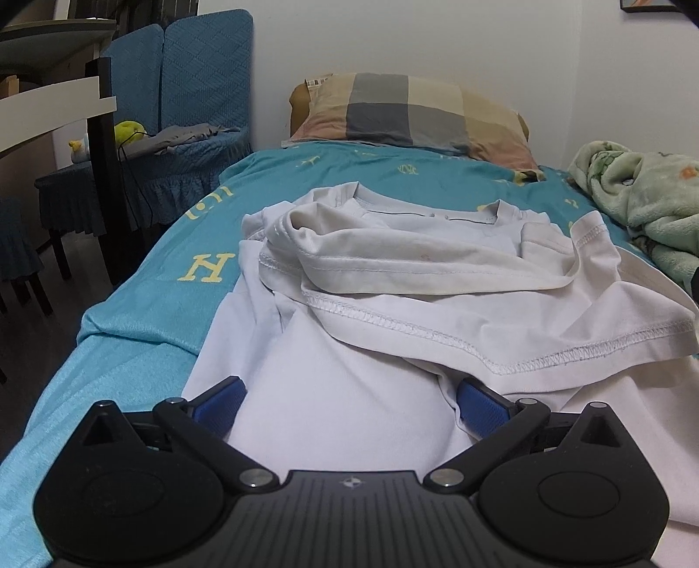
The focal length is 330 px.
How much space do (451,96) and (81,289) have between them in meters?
1.438

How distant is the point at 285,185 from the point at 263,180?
0.055 metres

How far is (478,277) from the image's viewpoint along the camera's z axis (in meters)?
0.174

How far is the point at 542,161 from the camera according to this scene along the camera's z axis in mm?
1112

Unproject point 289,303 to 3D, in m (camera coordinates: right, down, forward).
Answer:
(-0.033, -0.002, 0.168)

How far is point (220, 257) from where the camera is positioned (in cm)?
27.0

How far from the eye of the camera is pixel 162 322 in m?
0.187

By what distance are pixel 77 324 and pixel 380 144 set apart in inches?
40.96

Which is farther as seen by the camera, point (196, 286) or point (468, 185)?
point (468, 185)

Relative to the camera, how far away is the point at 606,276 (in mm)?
173

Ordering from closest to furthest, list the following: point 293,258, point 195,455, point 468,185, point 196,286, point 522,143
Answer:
point 195,455
point 293,258
point 196,286
point 468,185
point 522,143

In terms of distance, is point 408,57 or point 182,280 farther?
point 408,57

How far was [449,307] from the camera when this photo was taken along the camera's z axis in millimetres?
165

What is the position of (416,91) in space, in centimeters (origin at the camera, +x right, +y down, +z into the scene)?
(19.5, -65.2, 82.2)

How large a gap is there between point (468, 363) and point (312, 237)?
0.301 feet

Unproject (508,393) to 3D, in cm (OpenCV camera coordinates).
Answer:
(7.0, 3.9, 13.1)

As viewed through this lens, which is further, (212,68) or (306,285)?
(212,68)

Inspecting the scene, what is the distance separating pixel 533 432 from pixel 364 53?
4.153 feet

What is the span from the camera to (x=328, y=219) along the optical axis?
0.540 feet

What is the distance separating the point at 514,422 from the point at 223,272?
23.4 centimetres

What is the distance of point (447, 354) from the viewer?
0.138 meters

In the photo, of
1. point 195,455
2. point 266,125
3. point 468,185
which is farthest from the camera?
point 266,125

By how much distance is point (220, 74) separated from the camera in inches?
35.93
